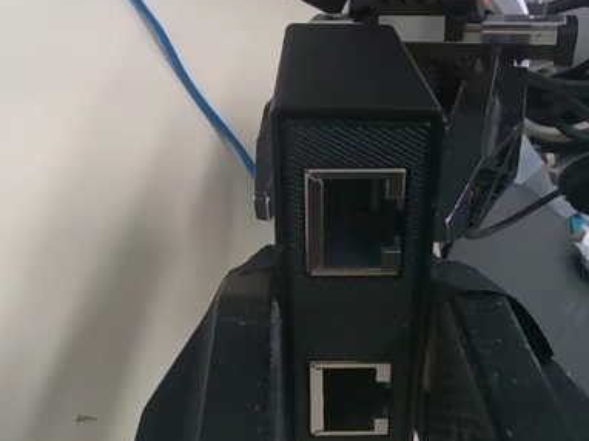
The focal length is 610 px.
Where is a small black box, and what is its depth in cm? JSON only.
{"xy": [358, 116], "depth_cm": 7.6}
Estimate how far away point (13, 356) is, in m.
0.199
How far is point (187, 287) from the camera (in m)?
0.256
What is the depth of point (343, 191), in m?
0.078
